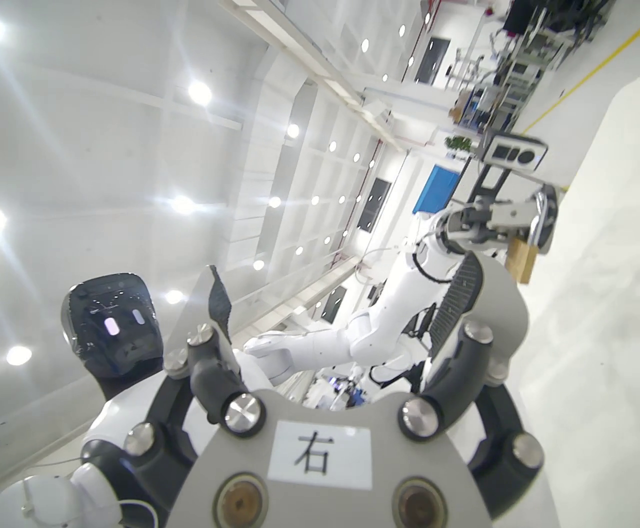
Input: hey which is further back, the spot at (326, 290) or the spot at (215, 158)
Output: The spot at (326, 290) is further away.
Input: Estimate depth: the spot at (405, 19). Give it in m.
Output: The spot at (405, 19) sits about 4.68 m away.
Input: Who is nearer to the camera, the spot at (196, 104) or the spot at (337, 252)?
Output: The spot at (196, 104) is closer to the camera.
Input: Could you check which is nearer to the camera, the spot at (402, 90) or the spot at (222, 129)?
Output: The spot at (222, 129) is closer.
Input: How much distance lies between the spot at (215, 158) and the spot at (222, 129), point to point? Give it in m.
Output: Estimated: 0.41 m.
